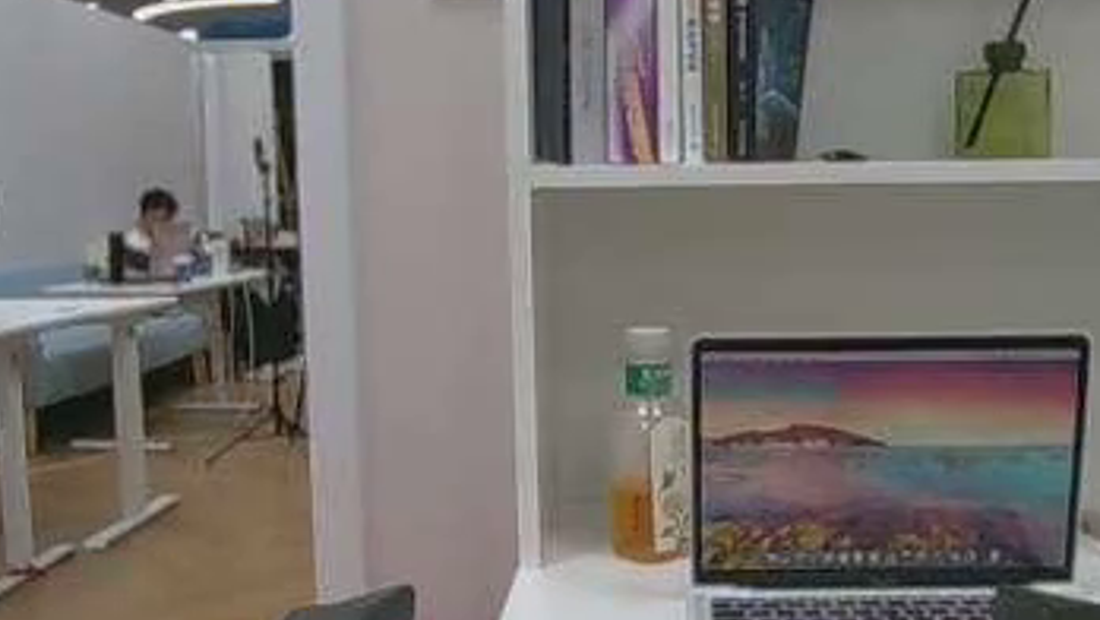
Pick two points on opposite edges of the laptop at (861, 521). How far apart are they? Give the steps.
Actual span ≈ 29.4 cm
Opposite edges: (696, 521), (1076, 521)
Span in pixels = 1076 − 696 = 380 px
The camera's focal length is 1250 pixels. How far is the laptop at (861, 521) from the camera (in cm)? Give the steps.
Depth = focal length × actual span ÷ span in pixels = 1250 × 29.4 ÷ 380 = 96.7 cm
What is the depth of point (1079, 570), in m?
1.049
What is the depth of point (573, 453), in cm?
131.2
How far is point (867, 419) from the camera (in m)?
0.948
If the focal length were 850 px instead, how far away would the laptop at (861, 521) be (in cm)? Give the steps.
Depth = focal length × actual span ÷ span in pixels = 850 × 29.4 ÷ 380 = 65.8 cm
